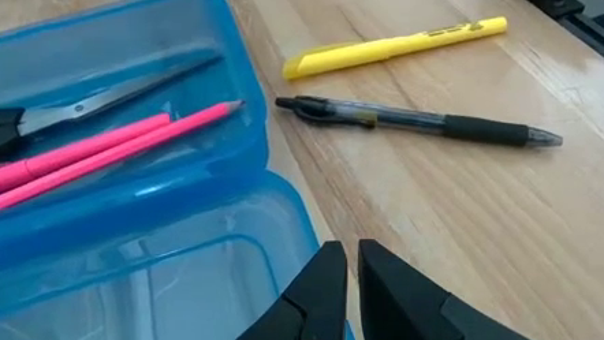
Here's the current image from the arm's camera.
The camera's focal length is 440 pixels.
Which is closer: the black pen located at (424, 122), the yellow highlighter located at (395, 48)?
the black pen
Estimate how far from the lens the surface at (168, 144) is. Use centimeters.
23.7cm
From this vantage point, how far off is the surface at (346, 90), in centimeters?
25.3cm
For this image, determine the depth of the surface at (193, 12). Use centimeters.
27.0cm
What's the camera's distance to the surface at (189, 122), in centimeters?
23.8cm
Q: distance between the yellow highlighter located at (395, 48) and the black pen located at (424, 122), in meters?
0.059m
